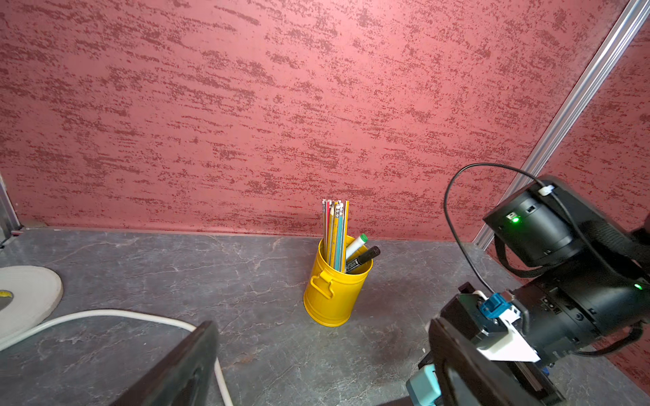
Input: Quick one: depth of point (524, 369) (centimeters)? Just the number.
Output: 20.0
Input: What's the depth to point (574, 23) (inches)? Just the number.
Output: 19.9
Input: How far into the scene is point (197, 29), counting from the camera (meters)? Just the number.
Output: 0.344
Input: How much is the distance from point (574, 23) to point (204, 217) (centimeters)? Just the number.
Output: 91.5
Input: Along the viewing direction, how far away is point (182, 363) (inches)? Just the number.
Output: 2.9
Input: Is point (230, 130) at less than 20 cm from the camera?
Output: No.
